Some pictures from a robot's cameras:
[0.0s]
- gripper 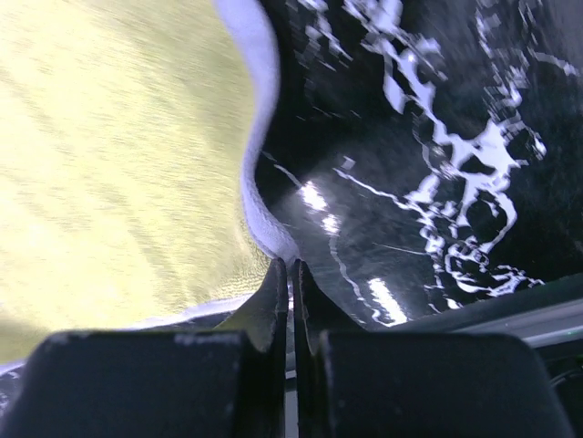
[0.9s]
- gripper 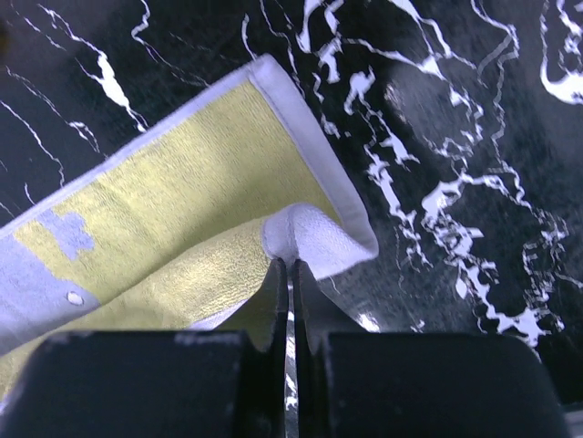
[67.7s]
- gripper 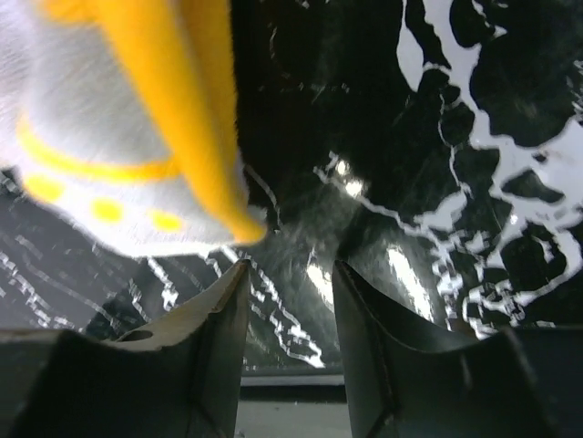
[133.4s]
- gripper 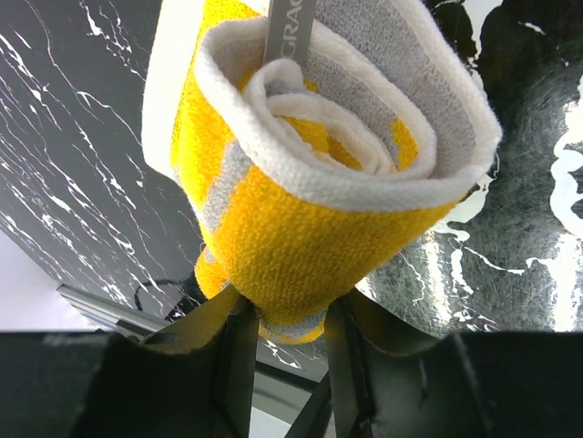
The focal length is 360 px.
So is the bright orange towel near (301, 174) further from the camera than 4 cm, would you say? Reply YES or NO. YES
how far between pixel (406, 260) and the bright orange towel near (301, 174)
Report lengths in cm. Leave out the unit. 10.4
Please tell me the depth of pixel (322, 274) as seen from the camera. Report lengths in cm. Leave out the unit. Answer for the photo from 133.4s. 9.1
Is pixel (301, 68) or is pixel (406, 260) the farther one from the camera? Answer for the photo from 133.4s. pixel (406, 260)
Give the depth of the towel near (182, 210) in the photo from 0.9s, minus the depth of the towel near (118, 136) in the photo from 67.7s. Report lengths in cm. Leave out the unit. 14.7
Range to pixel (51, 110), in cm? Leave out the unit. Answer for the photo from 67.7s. 8.1
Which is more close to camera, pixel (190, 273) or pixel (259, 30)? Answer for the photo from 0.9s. pixel (259, 30)
